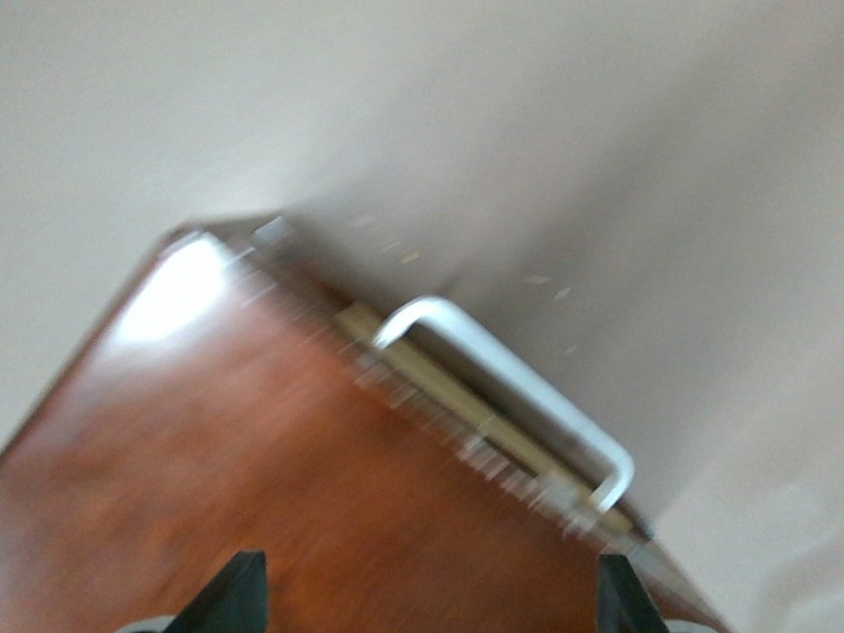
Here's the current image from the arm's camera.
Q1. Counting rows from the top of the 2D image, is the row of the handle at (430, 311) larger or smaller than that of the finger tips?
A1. smaller

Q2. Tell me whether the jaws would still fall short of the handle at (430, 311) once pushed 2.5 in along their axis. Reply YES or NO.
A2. YES

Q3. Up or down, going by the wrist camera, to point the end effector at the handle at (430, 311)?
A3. up

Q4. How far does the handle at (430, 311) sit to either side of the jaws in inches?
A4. left by 0.4 in

